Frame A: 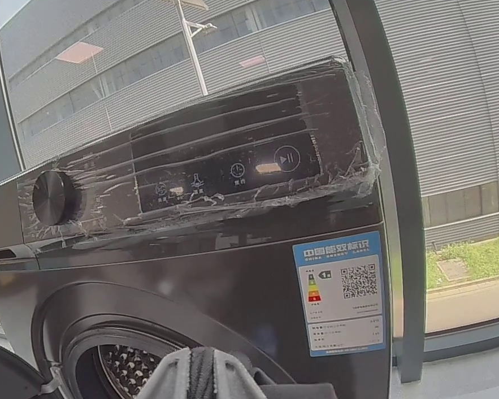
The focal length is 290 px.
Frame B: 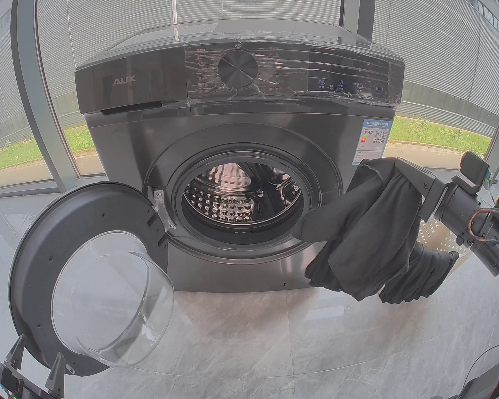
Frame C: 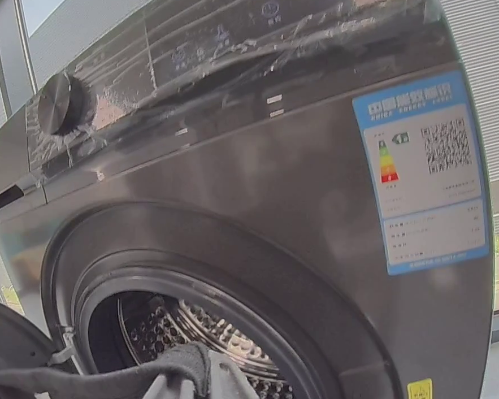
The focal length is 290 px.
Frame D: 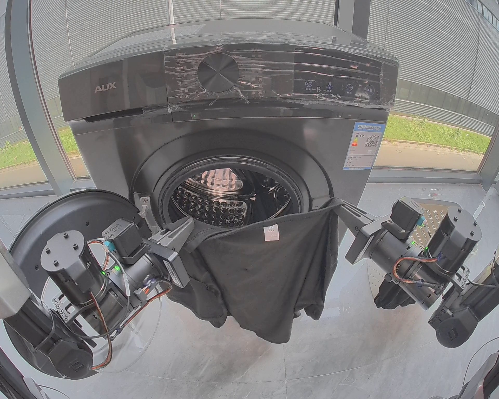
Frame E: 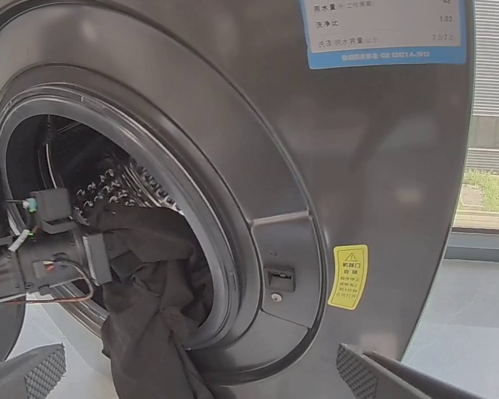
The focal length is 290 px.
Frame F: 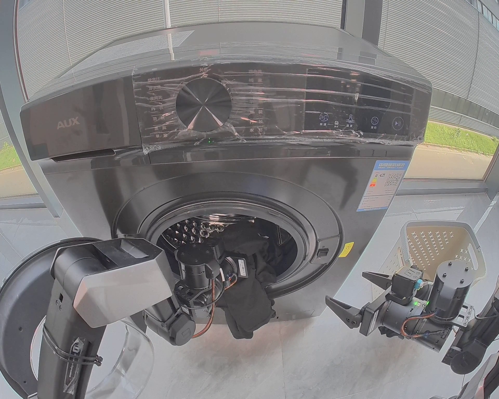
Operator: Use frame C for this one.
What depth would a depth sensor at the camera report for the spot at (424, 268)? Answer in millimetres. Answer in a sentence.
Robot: From where the picture was taken, the spot at (424, 268) is about 173 mm away.
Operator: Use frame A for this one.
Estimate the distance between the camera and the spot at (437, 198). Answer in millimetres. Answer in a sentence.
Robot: The range from the camera to the spot at (437, 198) is 785 mm.
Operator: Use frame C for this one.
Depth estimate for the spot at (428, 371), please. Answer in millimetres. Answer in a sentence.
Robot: The distance from the camera to the spot at (428, 371) is 186 mm.
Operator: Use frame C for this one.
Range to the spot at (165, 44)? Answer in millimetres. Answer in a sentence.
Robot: Looking through the camera, the spot at (165, 44) is about 187 mm away.
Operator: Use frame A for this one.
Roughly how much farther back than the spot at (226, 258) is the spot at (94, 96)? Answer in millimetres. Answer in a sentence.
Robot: Along the optical axis, the spot at (94, 96) lies beyond the spot at (226, 258) by 726 mm.
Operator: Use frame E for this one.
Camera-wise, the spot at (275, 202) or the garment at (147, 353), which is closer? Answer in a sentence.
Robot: The nearer to the camera, of the spot at (275, 202) and the garment at (147, 353), is the spot at (275, 202).
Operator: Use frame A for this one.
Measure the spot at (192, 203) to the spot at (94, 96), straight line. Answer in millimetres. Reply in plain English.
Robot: Straight-line distance, the spot at (192, 203) to the spot at (94, 96): 991 mm.
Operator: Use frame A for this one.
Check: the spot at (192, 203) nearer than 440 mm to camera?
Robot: Yep.
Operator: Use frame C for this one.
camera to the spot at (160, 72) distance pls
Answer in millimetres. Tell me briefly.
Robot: The spot at (160, 72) sits 190 mm from the camera.
